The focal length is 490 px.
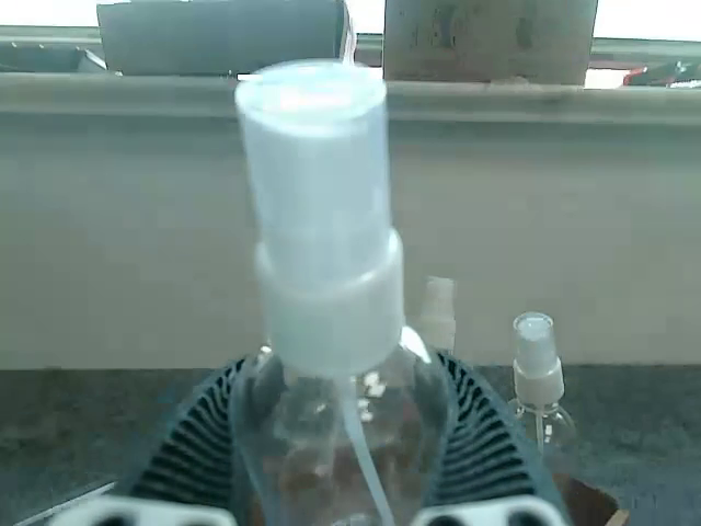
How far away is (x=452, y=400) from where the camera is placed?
0.329 feet

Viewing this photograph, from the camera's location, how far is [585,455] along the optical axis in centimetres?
36.6

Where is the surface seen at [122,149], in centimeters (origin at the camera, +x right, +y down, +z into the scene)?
(-20.1, -9.5, 41.4)

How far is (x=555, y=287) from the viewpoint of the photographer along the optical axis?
47.4 centimetres

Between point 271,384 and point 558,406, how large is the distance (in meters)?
0.193

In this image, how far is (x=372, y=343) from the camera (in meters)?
0.088

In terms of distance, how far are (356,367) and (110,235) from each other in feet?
1.344

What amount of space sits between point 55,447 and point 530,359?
35.0cm

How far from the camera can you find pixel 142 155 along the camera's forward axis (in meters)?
0.416

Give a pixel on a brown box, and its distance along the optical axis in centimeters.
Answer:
[486, 37], 42.7 centimeters

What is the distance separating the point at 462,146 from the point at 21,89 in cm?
35.7

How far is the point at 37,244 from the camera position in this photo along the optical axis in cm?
42.9

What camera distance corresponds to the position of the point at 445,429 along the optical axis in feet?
0.316

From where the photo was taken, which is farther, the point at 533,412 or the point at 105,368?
the point at 105,368

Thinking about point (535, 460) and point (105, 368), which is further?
point (105, 368)

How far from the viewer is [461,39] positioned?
428 mm

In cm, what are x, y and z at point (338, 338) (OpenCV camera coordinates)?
(-0.4, 1.3, 8.6)

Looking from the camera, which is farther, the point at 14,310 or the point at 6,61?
the point at 14,310

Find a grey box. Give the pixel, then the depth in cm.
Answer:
(218, 33), 37.5 cm
